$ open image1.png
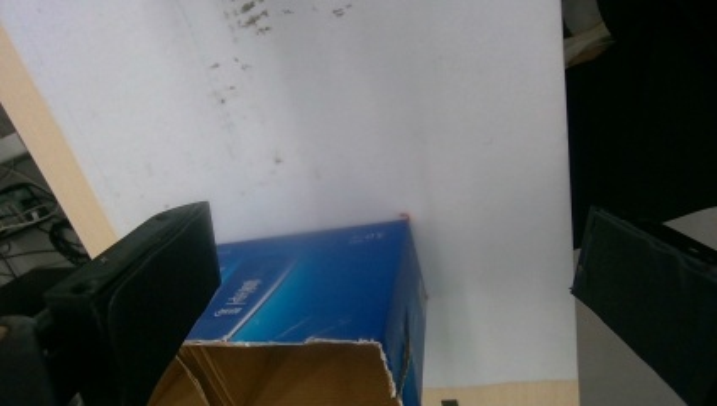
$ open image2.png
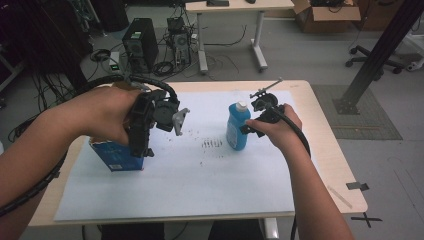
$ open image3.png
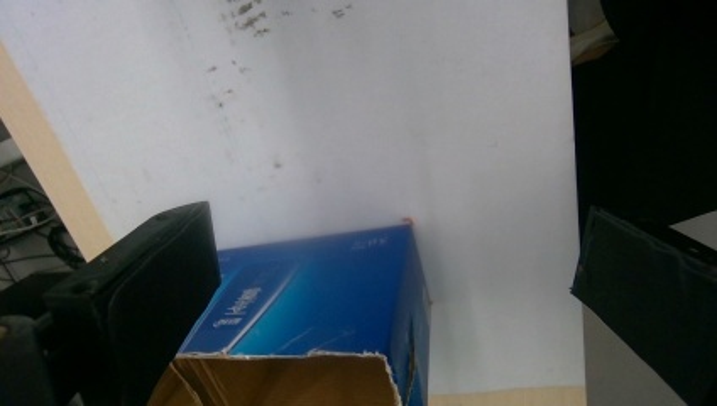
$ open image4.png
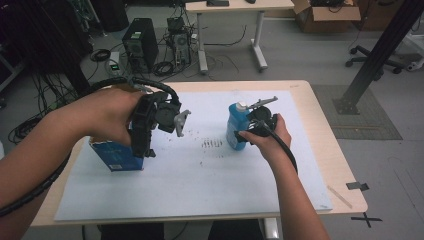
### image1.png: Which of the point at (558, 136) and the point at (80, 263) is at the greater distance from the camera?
the point at (80, 263)

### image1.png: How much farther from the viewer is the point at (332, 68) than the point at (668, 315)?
~25.0 centimetres

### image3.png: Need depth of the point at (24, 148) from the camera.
~43.0 centimetres

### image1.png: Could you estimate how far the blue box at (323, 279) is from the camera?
~29.0 centimetres

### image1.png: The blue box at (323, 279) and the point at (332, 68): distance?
~17.9 centimetres

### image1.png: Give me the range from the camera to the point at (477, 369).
~41.9 centimetres

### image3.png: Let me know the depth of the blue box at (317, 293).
~27.9 centimetres

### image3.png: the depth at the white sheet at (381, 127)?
~32.1 centimetres

